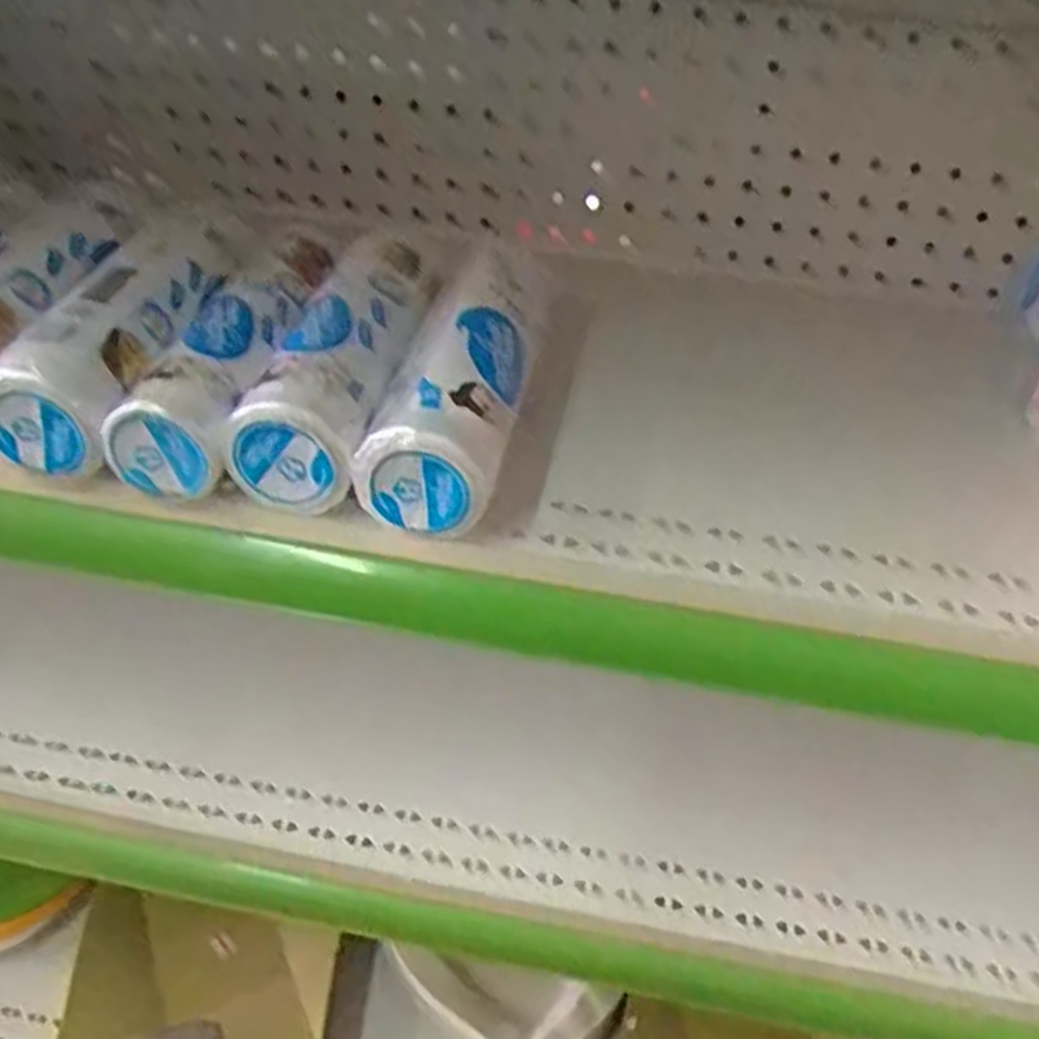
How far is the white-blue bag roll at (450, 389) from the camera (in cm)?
47.2
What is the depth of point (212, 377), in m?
0.462
